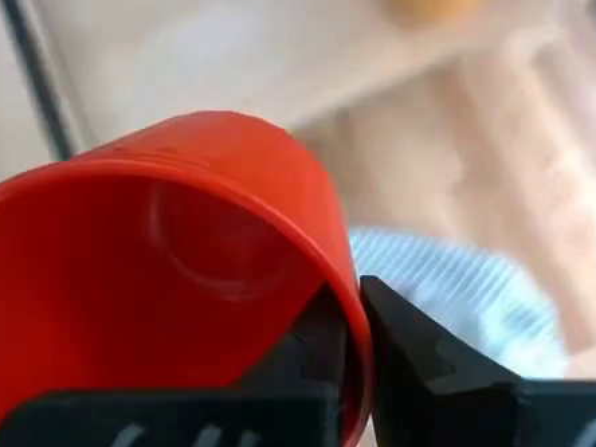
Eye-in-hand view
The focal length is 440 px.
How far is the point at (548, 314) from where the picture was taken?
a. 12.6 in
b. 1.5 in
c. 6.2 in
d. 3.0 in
a
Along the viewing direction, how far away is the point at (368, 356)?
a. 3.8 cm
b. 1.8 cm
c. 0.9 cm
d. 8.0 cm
d
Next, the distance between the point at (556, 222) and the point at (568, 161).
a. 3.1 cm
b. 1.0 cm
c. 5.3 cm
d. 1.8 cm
c
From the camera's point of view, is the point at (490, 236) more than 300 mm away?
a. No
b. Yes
b
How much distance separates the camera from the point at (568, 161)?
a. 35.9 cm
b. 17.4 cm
a
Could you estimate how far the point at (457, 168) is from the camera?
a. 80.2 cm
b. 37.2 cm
b
